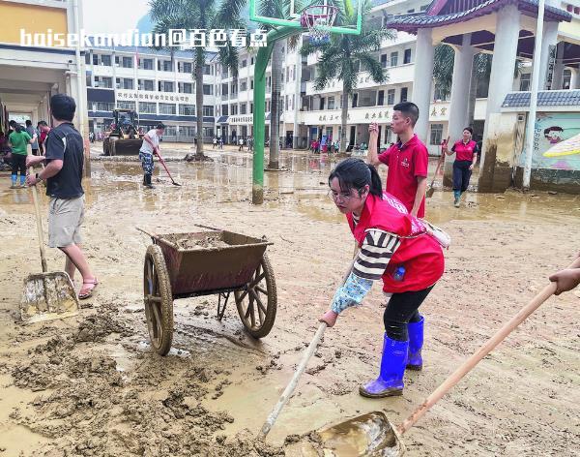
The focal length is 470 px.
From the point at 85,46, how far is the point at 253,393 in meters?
13.6

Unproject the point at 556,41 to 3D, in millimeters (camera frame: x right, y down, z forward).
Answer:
(8642, -6070, 15367)

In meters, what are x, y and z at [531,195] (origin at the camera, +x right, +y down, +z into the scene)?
(6.77, -0.94, 13.30)

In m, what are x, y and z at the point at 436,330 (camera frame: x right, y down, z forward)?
(1.27, 0.88, 4.09)

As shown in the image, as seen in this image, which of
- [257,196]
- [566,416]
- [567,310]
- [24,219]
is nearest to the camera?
[566,416]

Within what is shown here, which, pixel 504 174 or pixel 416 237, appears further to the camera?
pixel 504 174

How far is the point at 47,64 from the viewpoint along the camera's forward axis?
43.9 feet

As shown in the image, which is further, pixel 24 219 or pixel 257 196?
pixel 257 196

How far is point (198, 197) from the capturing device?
37.8 ft

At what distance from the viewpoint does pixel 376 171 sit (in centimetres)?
273

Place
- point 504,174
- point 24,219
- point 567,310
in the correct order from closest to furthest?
point 567,310 < point 24,219 < point 504,174

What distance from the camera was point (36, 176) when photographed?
428cm

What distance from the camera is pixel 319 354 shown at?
355 centimetres

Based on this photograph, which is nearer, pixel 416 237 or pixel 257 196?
pixel 416 237

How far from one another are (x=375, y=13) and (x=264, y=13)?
26820 millimetres

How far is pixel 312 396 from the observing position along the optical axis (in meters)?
3.00

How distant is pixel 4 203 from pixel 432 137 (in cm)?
3097

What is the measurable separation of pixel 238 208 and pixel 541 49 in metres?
11.9

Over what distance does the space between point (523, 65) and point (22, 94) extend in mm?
28394

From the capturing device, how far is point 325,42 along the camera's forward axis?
27125 millimetres

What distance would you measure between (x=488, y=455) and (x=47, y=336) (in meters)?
3.17

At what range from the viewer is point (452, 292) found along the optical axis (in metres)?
5.07

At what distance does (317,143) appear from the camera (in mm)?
41656
